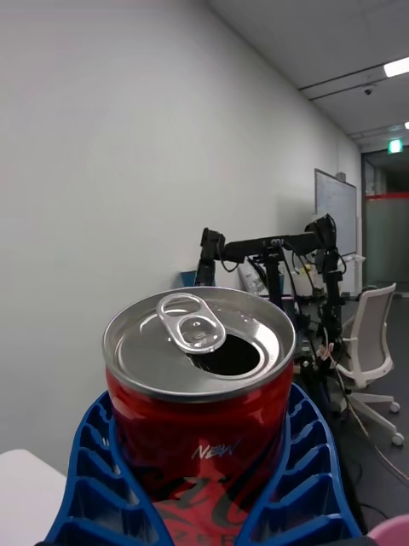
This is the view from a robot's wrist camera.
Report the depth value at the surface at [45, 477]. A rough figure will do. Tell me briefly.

The depth is 0.6 m.

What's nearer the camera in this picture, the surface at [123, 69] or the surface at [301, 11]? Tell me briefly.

Looks like the surface at [123, 69].

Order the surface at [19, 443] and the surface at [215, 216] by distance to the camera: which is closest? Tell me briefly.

The surface at [19, 443] is nearer.

